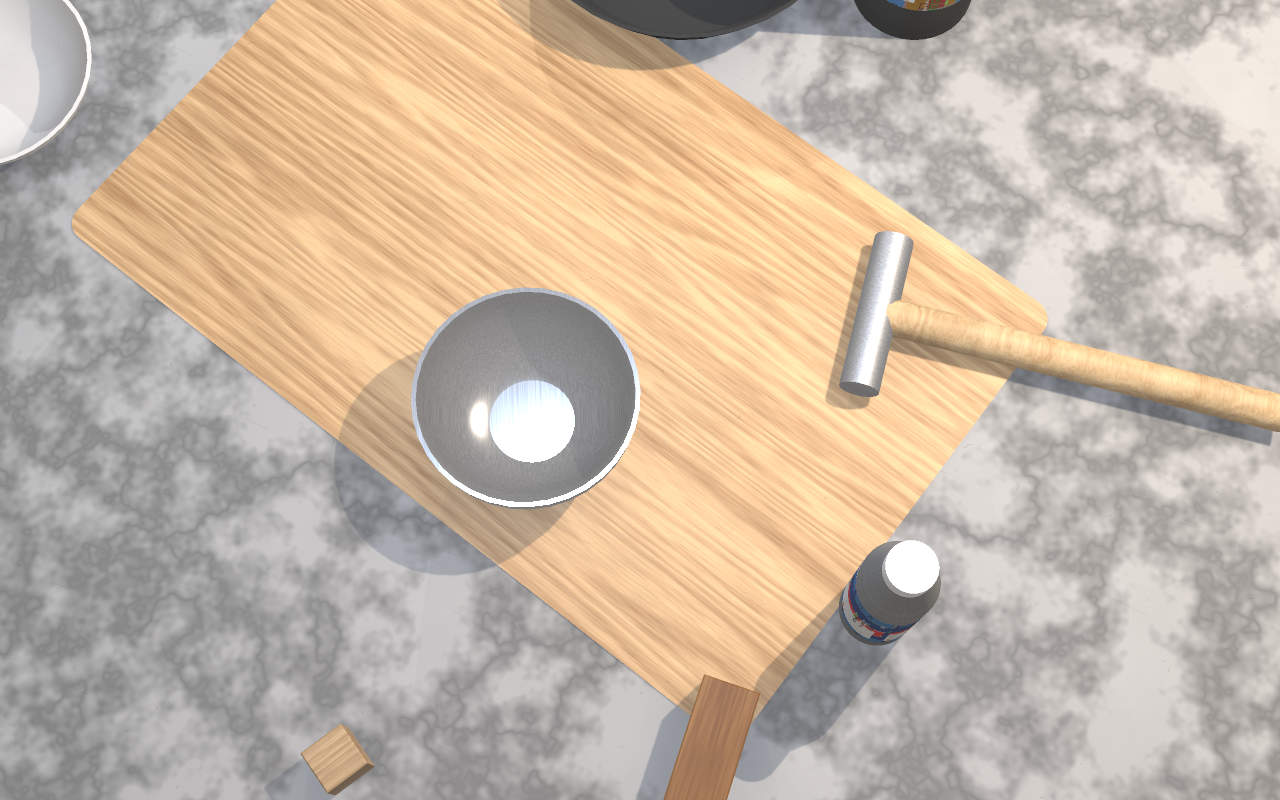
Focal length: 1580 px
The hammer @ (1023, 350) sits 1042 mm from the camera.
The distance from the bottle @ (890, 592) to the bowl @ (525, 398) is 291 mm.
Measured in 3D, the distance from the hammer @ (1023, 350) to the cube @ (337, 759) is 510 mm.
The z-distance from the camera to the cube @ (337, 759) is 963 mm.
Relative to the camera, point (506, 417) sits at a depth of 1051 mm.
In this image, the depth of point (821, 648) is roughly 1012 mm.
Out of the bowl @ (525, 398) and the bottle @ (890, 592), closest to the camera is the bottle.
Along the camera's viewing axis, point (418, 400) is 1000 mm out.
